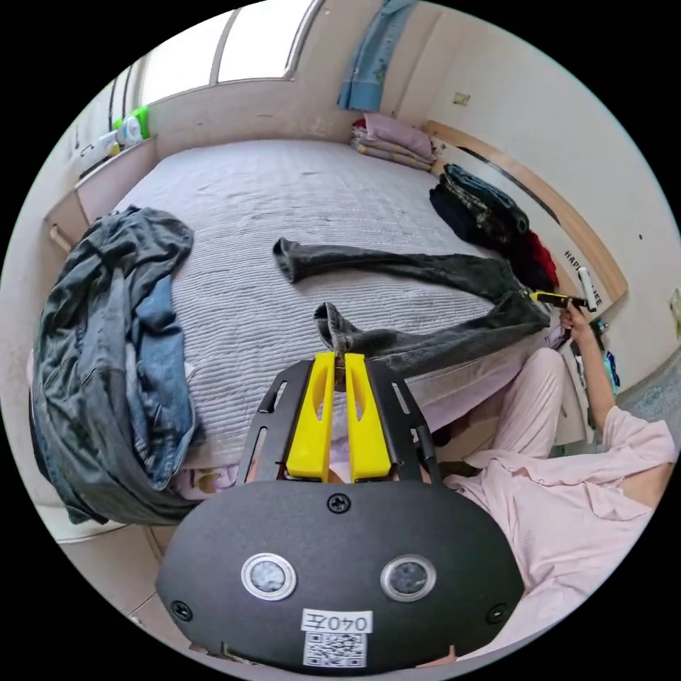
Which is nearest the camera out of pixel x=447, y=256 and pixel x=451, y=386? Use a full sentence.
Of pixel x=447, y=256 and pixel x=451, y=386, the camera is closer to pixel x=451, y=386.
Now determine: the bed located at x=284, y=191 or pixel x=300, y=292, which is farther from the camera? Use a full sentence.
Measured from the camera, the farther of the bed located at x=284, y=191 and pixel x=300, y=292 is the bed located at x=284, y=191.
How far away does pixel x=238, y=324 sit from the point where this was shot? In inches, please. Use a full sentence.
In camera coordinates, pixel x=238, y=324 has a depth of 14.0 inches.
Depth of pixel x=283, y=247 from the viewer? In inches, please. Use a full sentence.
From the viewpoint of this photo, pixel x=283, y=247 is 16.6 inches away.
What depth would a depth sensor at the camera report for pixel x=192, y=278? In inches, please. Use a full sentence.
Relative to the camera, pixel x=192, y=278 sits at a depth of 14.9 inches.
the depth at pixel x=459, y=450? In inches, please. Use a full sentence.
Along the camera's viewing axis, pixel x=459, y=450 is 36.4 inches out.
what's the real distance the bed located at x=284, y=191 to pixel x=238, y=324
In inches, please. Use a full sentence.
A straight line from the bed located at x=284, y=191 to pixel x=238, y=324 would be 25.7 inches long.
